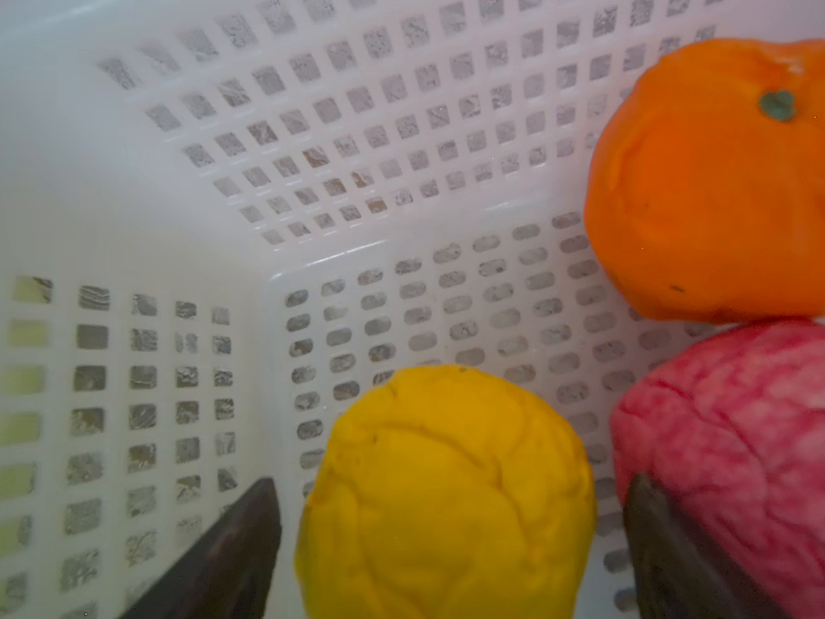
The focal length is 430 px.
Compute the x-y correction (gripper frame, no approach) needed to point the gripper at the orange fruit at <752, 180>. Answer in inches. right: 2.7 in, up: 2.3 in
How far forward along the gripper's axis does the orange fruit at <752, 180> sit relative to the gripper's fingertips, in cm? around 2.8 cm
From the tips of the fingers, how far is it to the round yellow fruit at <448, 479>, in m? around 0.014 m
